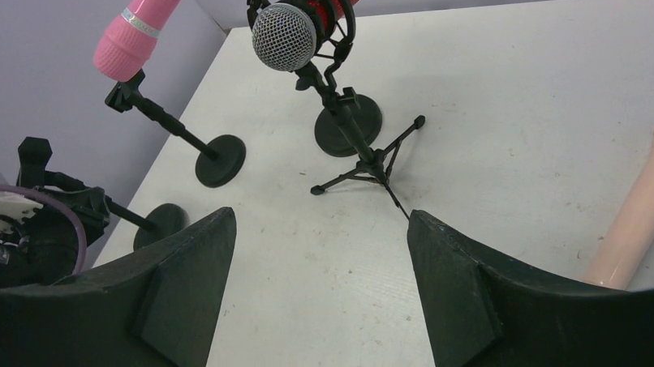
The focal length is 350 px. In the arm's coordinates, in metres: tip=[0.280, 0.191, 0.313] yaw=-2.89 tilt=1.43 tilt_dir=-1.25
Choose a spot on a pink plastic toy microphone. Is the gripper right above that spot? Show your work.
Pink plastic toy microphone: pixel (647, 205)
Spot straight below the gripper: (445, 319)
Gap right in the picture: about 0.210 m
Gap up in the picture: about 0.084 m
Picture right, in the arm's axes = (cos(yaw), sin(yaw)) = (cos(-2.89), sin(-2.89)) = (-0.969, -0.249)
Picture up, in the arm's axes = (-sin(yaw), cos(yaw)) = (0.249, -0.969)
Move = gap right * picture right + gap up * picture up = 0.210 * (-0.969, -0.249) + 0.084 * (0.249, -0.969) = (-0.183, -0.134) m
Target = tip + move = (0.280, 0.191) + (-0.183, -0.134) = (0.097, 0.057) m
Length of the move = sqrt((-0.183)^2 + (-0.134)^2) = 0.227 m
Lined up (within 0.02 m)? 0.227 >= 0.02, so no
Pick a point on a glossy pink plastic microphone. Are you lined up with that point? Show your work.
Glossy pink plastic microphone: pixel (126, 44)
Spot straight below the gripper: (445, 319)
Gap right in the picture: about -0.214 m
Gap up in the picture: about 0.222 m
Picture right, in the arm's axes = (cos(yaw), sin(yaw)) = (cos(-2.89), sin(-2.89)) = (-0.969, -0.249)
Picture up, in the arm's axes = (-sin(yaw), cos(yaw)) = (0.249, -0.969)
Move = gap right * picture right + gap up * picture up = -0.214 * (-0.969, -0.249) + 0.222 * (0.249, -0.969) = (0.263, -0.162) m
Target = tip + move = (0.280, 0.191) + (0.263, -0.162) = (0.543, 0.029) m
Length of the move = sqrt(0.263^2 + (-0.162)^2) = 0.309 m
Lined up (within 0.02 m)? 0.309 >= 0.02, so no
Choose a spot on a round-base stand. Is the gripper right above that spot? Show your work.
Round-base stand: pixel (332, 142)
Spot straight below the gripper: (445, 319)
Gap right in the picture: about -0.128 m
Gap up in the picture: about 0.270 m
Picture right, in the arm's axes = (cos(yaw), sin(yaw)) = (cos(-2.89), sin(-2.89)) = (-0.969, -0.249)
Picture up, in the arm's axes = (-sin(yaw), cos(yaw)) = (0.249, -0.969)
Move = gap right * picture right + gap up * picture up = -0.128 * (-0.969, -0.249) + 0.270 * (0.249, -0.969) = (0.191, -0.230) m
Target = tip + move = (0.280, 0.191) + (0.191, -0.230) = (0.471, -0.039) m
Length of the move = sqrt(0.191^2 + (-0.230)^2) = 0.299 m
Lined up (within 0.02 m)? 0.299 >= 0.02, so no
